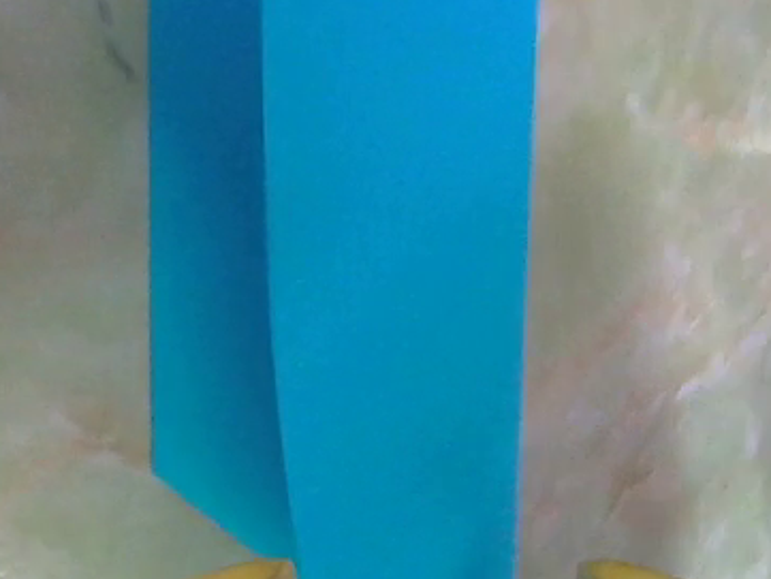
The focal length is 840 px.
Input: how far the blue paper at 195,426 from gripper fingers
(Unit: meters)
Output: About 0.058 m straight-line.
